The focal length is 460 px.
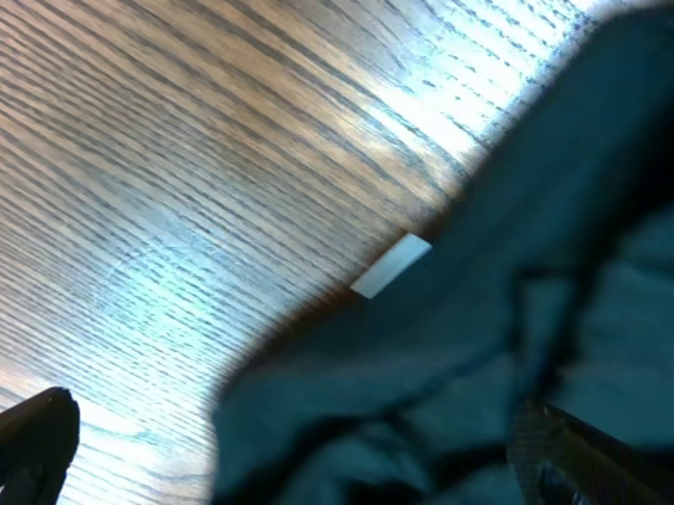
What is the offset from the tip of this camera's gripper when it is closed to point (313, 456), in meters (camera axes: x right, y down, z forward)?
(-0.001, 0.051, 0.094)

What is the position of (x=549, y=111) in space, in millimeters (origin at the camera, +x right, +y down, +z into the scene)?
(60, -40, 135)

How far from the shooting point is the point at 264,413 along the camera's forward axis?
17.8 cm

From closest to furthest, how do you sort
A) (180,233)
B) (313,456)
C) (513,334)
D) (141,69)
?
1. (141,69)
2. (180,233)
3. (513,334)
4. (313,456)

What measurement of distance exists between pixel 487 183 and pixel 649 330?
0.08 meters

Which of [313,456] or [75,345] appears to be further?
[313,456]

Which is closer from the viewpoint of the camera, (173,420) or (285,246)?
(285,246)

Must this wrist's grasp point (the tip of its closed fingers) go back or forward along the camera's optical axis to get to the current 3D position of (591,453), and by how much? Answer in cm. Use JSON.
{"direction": "back", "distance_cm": 2.1}

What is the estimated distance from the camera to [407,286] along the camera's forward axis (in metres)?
0.16

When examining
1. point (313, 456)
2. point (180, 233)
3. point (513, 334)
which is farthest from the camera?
point (313, 456)

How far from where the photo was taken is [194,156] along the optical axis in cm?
13.6

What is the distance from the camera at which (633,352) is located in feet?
0.55

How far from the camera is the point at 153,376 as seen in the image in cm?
17.0

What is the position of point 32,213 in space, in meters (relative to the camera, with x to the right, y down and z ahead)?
(-0.101, -0.013, 0.142)

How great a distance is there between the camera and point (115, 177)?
0.14 metres

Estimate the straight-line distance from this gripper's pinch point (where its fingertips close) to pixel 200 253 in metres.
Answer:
0.07

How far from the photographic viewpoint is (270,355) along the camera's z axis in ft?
0.55

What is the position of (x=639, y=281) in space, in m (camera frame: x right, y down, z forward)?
(0.099, 0.009, 0.158)

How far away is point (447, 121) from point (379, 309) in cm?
6.5

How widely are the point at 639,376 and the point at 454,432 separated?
0.07m

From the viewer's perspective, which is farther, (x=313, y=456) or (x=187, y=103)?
(x=313, y=456)

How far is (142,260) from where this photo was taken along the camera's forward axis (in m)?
0.15

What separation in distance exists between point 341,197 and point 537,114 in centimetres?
6.0

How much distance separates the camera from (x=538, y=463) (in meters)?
0.09

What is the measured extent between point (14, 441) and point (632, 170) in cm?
17.0

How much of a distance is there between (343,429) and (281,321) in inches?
2.24

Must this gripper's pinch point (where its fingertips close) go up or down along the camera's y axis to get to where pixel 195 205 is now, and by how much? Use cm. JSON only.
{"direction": "up", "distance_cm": 4.9}
